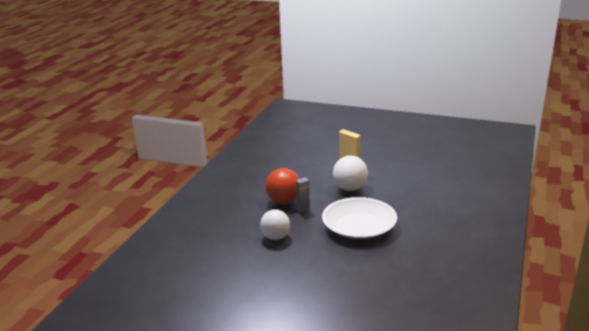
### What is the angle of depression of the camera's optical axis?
27°

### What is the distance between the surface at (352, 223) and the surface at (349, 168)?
10.3 centimeters

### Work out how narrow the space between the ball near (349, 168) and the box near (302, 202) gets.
6.4 centimeters

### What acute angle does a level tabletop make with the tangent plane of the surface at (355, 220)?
0°

